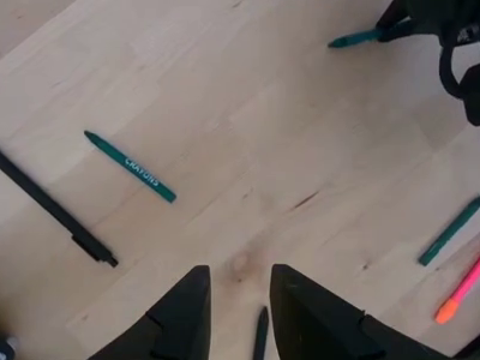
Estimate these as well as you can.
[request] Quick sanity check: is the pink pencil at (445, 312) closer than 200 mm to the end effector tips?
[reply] no
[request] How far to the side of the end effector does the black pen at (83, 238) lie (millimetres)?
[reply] 109 mm to the left
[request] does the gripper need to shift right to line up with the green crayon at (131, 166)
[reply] no
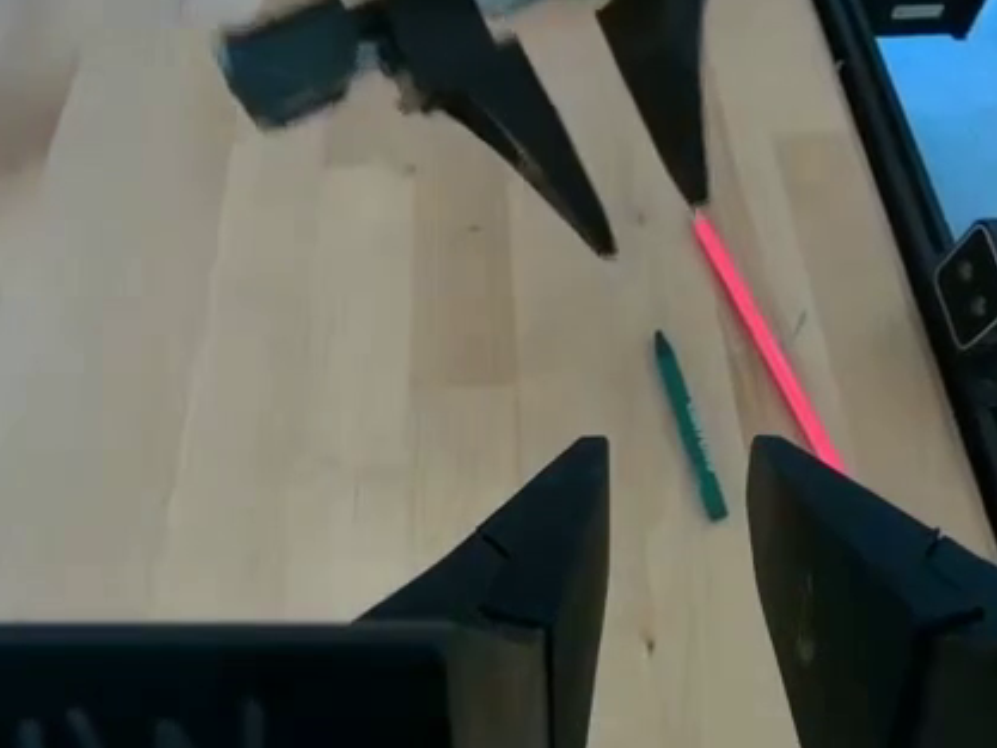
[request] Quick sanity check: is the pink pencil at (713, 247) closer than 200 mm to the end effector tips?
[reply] no
